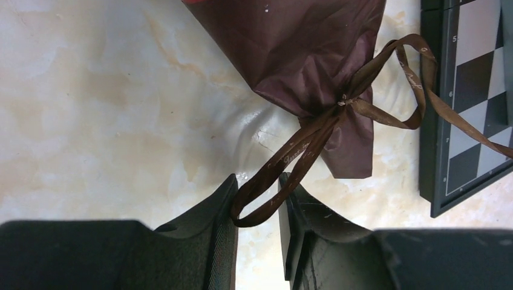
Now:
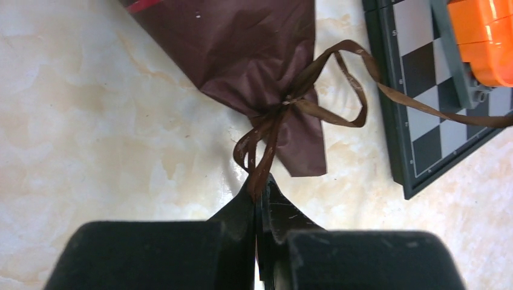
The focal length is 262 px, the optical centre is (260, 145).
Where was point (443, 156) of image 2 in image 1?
[478, 176]
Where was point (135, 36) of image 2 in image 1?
[166, 21]
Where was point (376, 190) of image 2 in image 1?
[400, 202]
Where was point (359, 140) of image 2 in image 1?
[392, 151]
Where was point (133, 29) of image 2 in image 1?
[164, 12]
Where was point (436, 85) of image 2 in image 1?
[487, 100]
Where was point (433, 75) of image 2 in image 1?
[486, 88]
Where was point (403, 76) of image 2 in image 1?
[454, 88]
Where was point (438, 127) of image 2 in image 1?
[479, 145]
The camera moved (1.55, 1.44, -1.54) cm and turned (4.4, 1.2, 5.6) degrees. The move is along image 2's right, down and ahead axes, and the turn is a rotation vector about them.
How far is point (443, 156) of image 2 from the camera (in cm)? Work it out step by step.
Match in image 1: (478, 176)
Lens distortion: small
Without the rotation = (478, 176) rotated by (-4.4, -1.2, -5.6) degrees = (474, 175)
Shift in x = 474 - 443 = 31 px
Pixels from centre = 474 - 260 = 214 px
Depth = (focal length · move right - pixels from centre · move ahead) / shift = (262 · 1.55 - 214 · (-1.54)) / 31 = (406.1 - (-329.56)) / 31 = 735.66 / 31 = 23.7 cm
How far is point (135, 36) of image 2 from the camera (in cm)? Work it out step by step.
Match in image 1: (166, 21)
Lens distortion: small
Without the rotation = (166, 21) rotated by (-4.4, -1.2, -5.6) degrees = (152, 54)
Shift in y = 54 - 36 = 18 px
Pixels from centre = 54 - 145 = -91 px
Depth = (focal length · move down - pixels from centre · move ahead) / shift = (262 · 1.44 - (-91) · (-1.54)) / 18 = (377.28 - 140.14) / 18 = 237.14 / 18 = 13.2 cm
